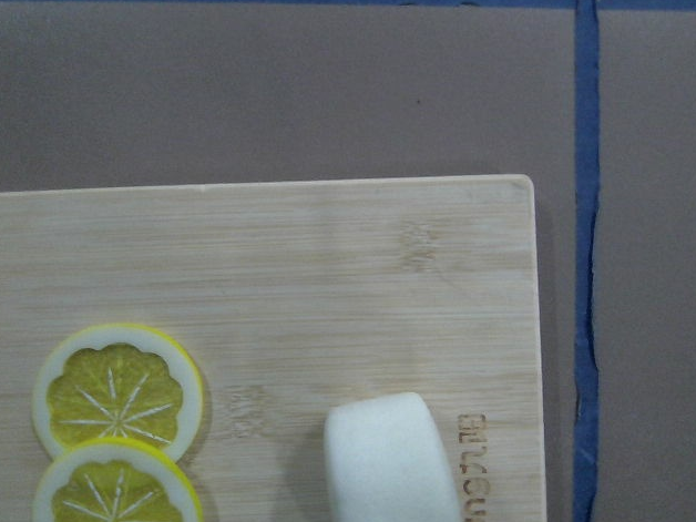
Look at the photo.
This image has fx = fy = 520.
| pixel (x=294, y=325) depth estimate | 185 millimeters |
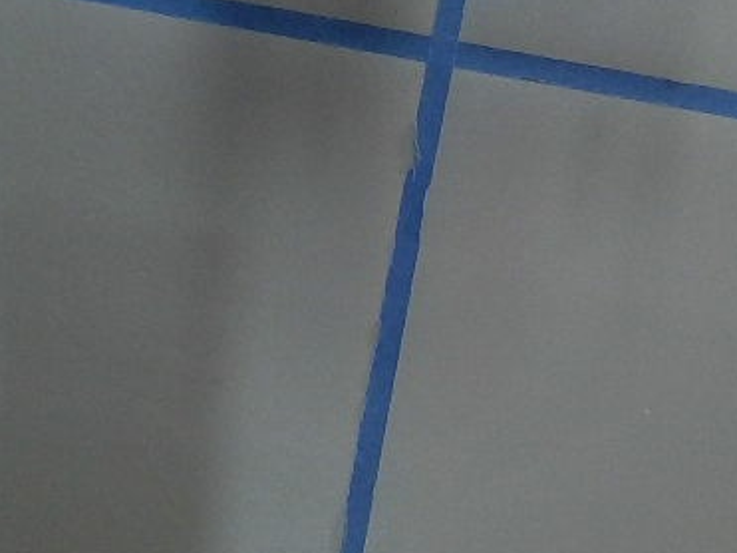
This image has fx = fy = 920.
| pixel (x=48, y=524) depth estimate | 357 millimeters |
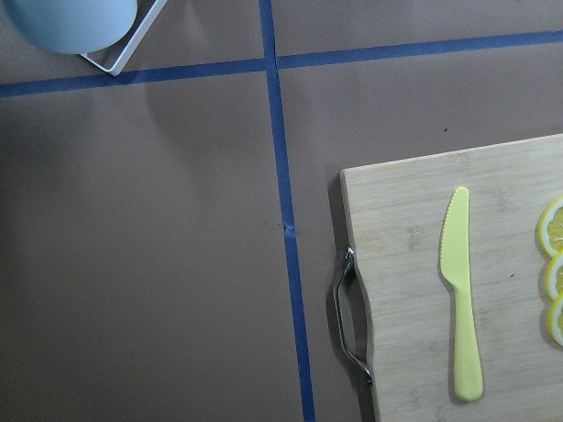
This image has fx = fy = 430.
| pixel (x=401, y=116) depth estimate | 349 millimeters |
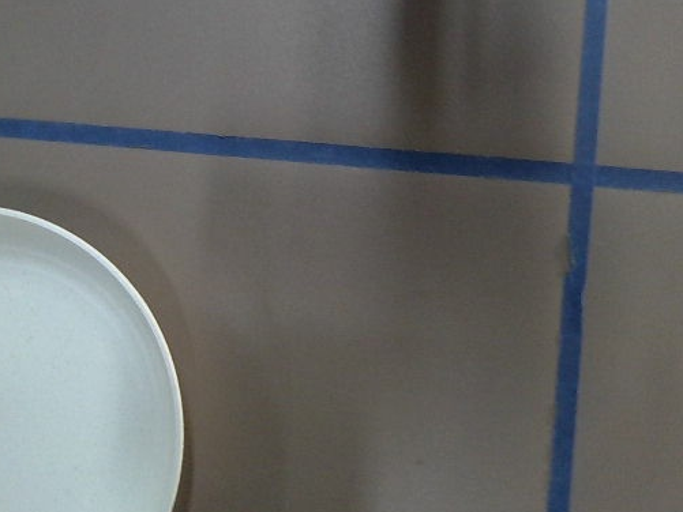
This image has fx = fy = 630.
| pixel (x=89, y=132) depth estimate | 306 millimeters |
